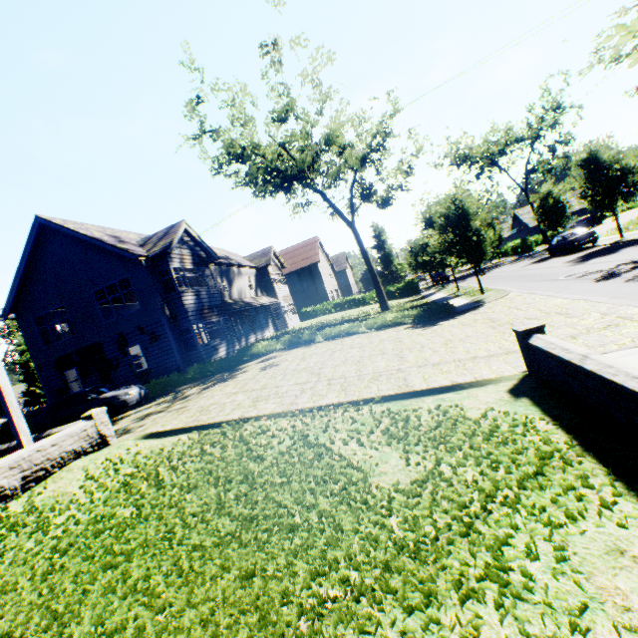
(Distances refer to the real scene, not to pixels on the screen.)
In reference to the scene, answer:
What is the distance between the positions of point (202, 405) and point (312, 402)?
4.26 metres

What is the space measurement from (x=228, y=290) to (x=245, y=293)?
9.24 feet

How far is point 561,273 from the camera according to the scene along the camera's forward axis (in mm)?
17031

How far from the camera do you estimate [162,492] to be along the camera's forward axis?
5402mm

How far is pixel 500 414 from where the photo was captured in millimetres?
5199

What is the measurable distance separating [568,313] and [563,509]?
8.17 meters

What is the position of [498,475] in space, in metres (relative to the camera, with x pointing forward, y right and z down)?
(3.85, 2.17, 1.88)

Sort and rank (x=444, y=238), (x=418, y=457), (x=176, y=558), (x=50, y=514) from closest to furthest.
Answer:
(x=176, y=558), (x=418, y=457), (x=50, y=514), (x=444, y=238)

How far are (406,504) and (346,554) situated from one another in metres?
0.90

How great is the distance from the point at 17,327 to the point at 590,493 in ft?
265

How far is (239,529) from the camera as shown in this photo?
13.2 ft

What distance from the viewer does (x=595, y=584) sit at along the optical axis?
2.41 metres

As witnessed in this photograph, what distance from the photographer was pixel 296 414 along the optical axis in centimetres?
727

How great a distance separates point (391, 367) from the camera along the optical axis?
9078mm

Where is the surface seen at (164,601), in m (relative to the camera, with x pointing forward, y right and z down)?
(3.21, -1.55, 2.84)

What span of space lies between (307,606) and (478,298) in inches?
701

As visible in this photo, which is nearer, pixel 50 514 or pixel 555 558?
pixel 555 558

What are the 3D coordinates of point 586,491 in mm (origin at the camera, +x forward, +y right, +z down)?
(3246, 2724, 1760)

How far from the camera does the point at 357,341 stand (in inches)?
588

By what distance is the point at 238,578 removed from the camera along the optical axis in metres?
3.31

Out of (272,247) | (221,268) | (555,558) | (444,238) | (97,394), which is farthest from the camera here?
(272,247)

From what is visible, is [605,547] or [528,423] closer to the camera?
[605,547]

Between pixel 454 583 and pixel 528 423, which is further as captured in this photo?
pixel 528 423
